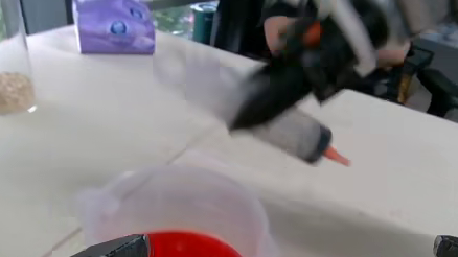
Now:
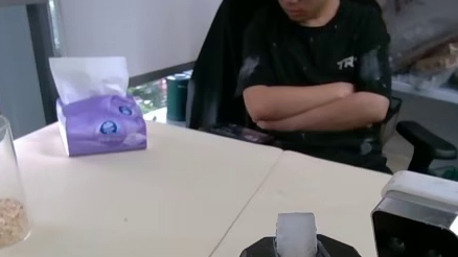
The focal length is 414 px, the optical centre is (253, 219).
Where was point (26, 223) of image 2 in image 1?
[32, 97]
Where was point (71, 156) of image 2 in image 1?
[83, 52]
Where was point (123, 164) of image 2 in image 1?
[130, 65]
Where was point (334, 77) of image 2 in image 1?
hidden
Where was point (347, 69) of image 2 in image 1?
hidden
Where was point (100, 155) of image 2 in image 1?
[110, 55]
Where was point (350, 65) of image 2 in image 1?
hidden
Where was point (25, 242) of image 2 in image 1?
[29, 114]
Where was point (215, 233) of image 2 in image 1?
[202, 125]
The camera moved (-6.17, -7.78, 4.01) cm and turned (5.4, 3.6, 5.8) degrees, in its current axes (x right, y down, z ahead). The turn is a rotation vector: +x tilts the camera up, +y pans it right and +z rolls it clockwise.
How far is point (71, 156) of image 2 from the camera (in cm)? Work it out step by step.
Same point in image 1: (83, 52)
Lens distortion: small
With the camera's turn undone = (83, 52) rotated by (-5.4, -3.6, -5.8) degrees = (43, 111)
Disparity in y = 111 - 156 = -45 px
Pixels from centre = 111 - 219 = -108 px
Depth = (focal length · move down - pixels from centre · move ahead) / disparity = (414 · (-7.78) - (-108) · 4.01) / (-45) = (-3220.92 - (-433.08)) / (-45) = -2787.84 / (-45) = 62.0 cm
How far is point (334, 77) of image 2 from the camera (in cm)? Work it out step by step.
Same point in image 1: hidden, so can't triangulate
Depth ≈ 111.1 cm
